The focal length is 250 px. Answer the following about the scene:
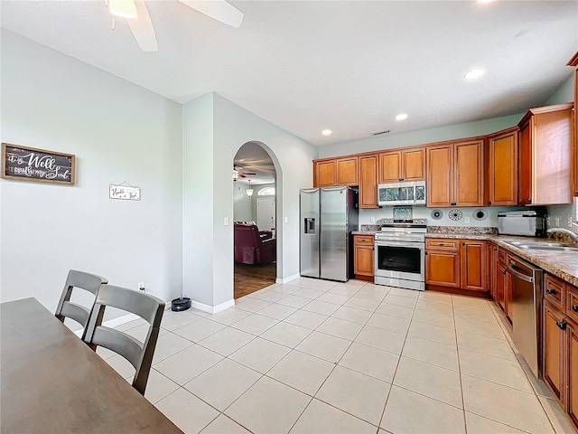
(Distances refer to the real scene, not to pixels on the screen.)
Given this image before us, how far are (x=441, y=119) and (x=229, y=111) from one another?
326 centimetres

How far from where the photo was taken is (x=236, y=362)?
2.05 metres

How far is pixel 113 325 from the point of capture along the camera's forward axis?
8.77 feet

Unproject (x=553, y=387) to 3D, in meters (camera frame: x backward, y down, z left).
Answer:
(-1.58, 1.08, -1.67)

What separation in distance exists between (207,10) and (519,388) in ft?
10.5

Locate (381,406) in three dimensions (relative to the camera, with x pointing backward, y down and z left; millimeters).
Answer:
(-1590, 1202, -588)

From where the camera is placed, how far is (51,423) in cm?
57

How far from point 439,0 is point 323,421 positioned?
285 centimetres

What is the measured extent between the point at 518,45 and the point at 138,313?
3.43 m

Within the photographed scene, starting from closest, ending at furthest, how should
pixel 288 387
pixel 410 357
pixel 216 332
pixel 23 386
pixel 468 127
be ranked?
1. pixel 23 386
2. pixel 288 387
3. pixel 410 357
4. pixel 216 332
5. pixel 468 127

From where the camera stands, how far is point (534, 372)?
180 cm

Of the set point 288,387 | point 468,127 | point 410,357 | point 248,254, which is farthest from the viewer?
point 248,254

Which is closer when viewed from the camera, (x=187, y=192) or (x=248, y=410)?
(x=248, y=410)

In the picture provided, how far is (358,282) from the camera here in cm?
443

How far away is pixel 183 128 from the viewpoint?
132 inches

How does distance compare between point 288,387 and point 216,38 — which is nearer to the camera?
point 288,387

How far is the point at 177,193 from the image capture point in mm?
3297

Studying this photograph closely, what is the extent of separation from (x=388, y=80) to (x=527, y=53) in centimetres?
119

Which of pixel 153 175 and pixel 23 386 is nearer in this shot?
pixel 23 386

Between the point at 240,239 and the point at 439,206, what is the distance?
3996 mm

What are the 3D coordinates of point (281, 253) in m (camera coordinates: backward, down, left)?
(-4.39, 0.64, 0.13)

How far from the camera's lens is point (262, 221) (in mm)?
10852

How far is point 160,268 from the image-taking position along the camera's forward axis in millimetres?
3109
